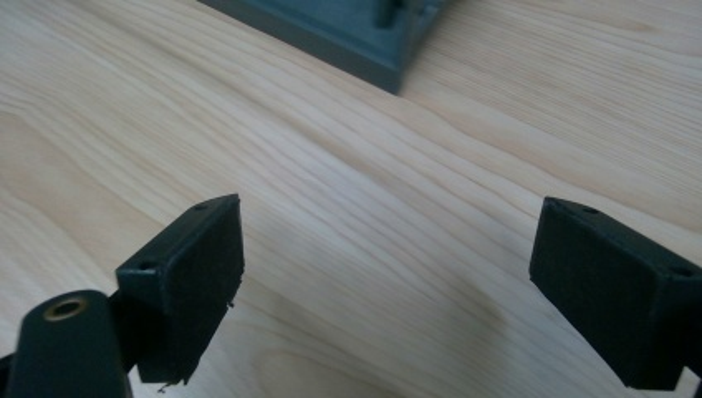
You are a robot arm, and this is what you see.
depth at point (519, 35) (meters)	0.18
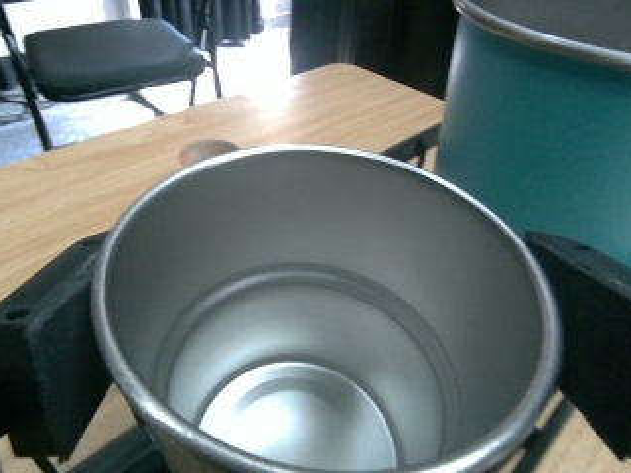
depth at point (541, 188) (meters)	0.11
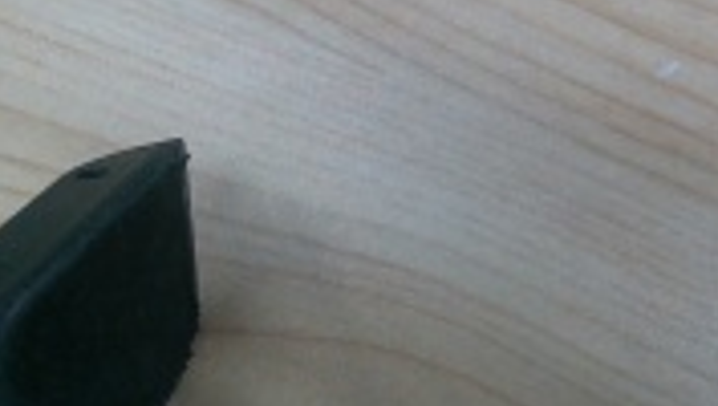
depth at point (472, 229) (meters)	0.11
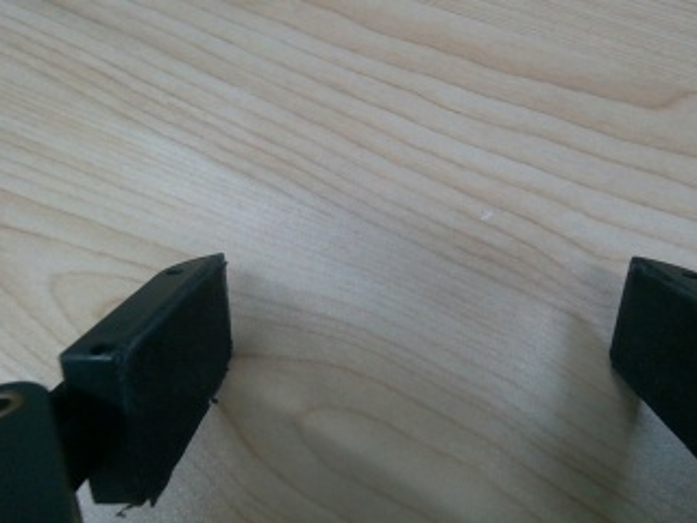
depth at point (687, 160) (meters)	0.12
